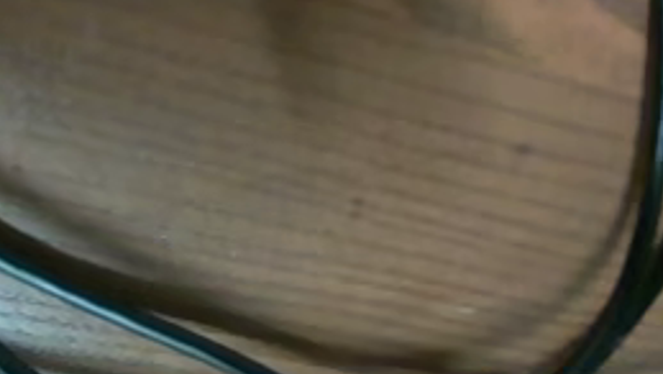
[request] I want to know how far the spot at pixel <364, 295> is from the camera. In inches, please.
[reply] I'd say 6.8 inches.
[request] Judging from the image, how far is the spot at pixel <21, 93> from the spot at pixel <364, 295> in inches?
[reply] Roughly 3.2 inches.
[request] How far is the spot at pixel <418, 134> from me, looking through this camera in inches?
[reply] Estimated at 6.7 inches.
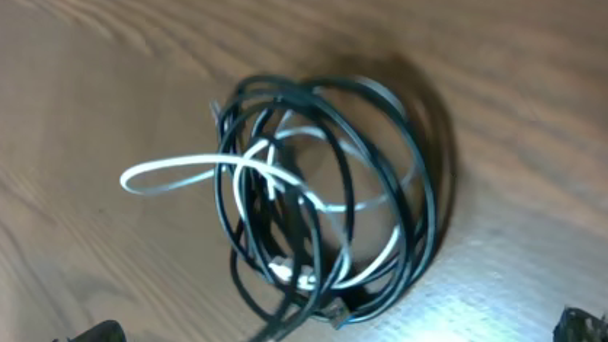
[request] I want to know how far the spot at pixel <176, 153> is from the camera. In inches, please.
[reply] I'd say 13.8 inches.
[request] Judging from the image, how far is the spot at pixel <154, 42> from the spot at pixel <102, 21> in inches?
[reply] Roughly 3.3 inches.
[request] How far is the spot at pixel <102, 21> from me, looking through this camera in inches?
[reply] Estimated at 16.7 inches.
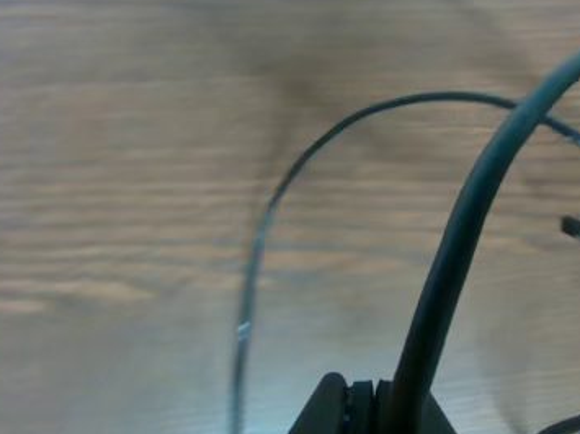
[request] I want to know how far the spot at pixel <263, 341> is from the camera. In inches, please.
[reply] I'd say 13.3 inches.
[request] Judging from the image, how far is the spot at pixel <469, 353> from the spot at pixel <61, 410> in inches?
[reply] Roughly 9.9 inches.
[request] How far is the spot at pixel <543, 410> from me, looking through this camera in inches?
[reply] Estimated at 12.7 inches.
